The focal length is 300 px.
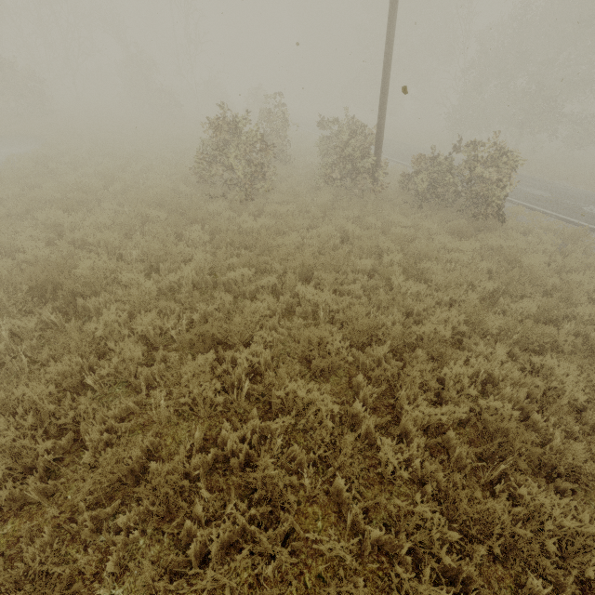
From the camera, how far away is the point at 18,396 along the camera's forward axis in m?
3.46

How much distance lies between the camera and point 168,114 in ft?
85.4

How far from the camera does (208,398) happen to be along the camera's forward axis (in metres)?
3.87

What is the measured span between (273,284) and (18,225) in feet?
21.5

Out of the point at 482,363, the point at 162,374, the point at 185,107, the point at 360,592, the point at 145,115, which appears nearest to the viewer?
the point at 360,592

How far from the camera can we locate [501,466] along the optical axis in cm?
348

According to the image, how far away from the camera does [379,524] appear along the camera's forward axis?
307 cm

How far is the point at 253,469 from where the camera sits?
349 cm

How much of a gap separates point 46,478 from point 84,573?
1124 mm

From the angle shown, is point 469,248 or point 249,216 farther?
point 249,216

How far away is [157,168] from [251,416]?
39.4 ft

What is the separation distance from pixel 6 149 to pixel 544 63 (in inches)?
1300

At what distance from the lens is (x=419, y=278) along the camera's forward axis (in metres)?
7.32

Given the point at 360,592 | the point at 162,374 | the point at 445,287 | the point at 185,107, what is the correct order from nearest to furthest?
the point at 360,592 < the point at 162,374 < the point at 445,287 < the point at 185,107

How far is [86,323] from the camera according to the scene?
4949 millimetres

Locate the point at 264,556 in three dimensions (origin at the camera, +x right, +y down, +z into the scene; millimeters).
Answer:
(-325, 2546, 2926)

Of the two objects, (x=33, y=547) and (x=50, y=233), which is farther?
(x=50, y=233)

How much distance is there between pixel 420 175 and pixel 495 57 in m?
21.4

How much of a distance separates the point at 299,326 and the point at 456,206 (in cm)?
945

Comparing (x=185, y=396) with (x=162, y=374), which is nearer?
(x=185, y=396)

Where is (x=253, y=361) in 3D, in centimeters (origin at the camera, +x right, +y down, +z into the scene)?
(-68, 98, 459)

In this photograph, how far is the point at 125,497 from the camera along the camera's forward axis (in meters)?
3.22

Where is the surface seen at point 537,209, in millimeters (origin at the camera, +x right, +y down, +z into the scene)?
(10319, -3772, 12773)
